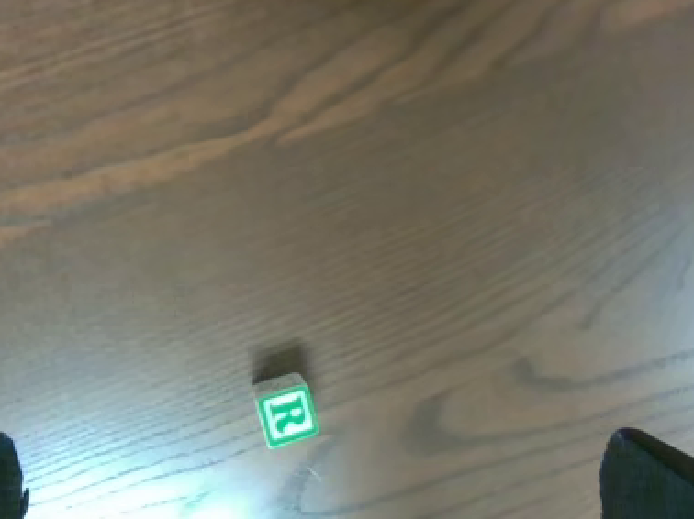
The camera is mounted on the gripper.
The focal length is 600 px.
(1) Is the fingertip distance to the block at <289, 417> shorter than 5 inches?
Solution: No
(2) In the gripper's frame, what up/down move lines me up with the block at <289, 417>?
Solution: 5.8 inches down
